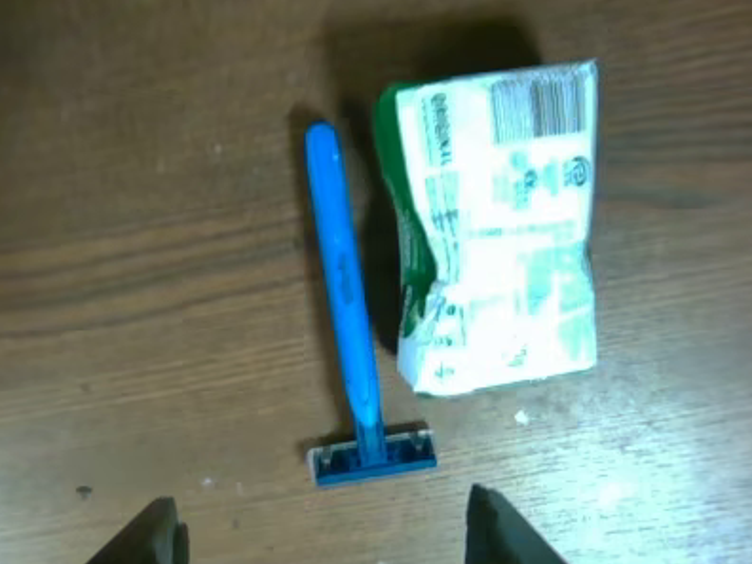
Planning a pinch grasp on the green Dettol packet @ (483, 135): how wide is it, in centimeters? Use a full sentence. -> For the green Dettol packet @ (483, 135), the width is 5.1cm.
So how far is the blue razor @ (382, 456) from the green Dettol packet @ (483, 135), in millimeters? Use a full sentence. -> The distance separating the blue razor @ (382, 456) and the green Dettol packet @ (483, 135) is roughly 102mm.
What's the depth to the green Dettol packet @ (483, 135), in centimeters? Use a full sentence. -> Seen from the camera, the green Dettol packet @ (483, 135) lies at a depth of 15.5cm.
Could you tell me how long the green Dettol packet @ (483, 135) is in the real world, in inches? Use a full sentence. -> At full length, the green Dettol packet @ (483, 135) measures close to 3.2in.
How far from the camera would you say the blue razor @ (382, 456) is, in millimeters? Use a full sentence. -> The blue razor @ (382, 456) is at a depth of 197mm.
